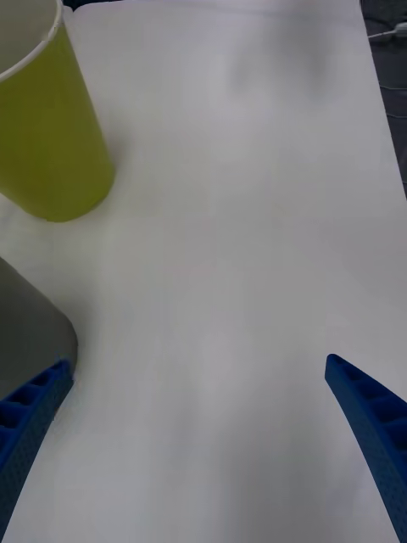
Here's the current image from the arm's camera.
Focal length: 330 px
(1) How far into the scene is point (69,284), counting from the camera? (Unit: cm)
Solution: 45.4 cm
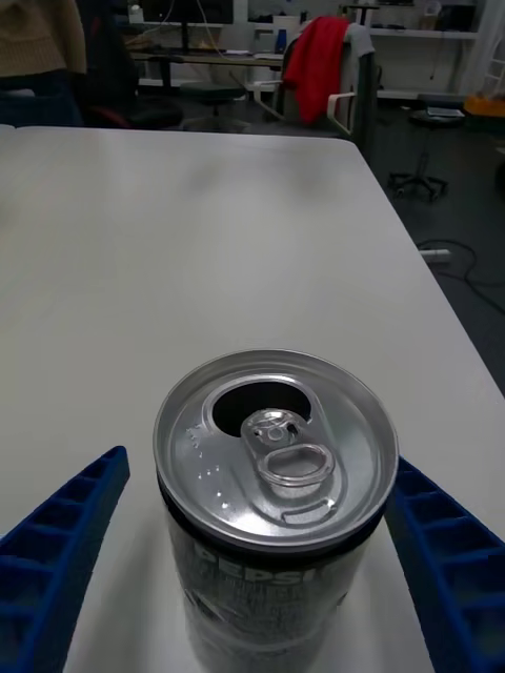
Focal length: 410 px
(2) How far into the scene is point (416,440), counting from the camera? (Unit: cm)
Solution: 21.8 cm
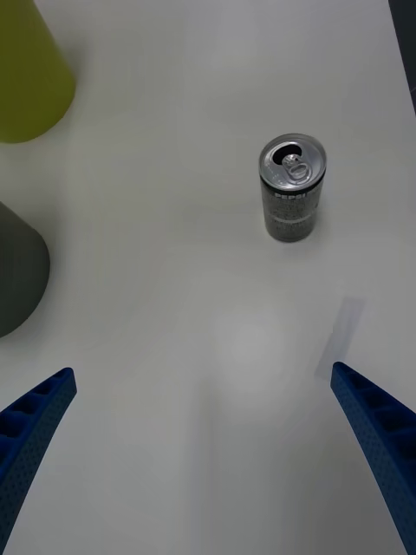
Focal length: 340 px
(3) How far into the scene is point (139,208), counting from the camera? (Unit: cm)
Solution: 40.6 cm
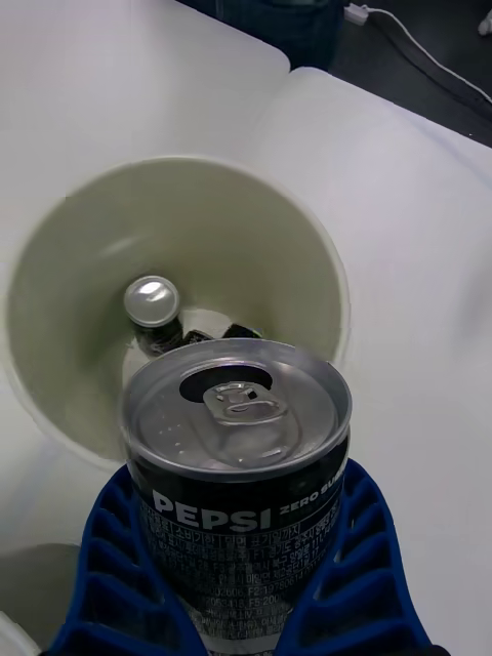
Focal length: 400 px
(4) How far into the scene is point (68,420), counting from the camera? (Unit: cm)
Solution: 25.4 cm
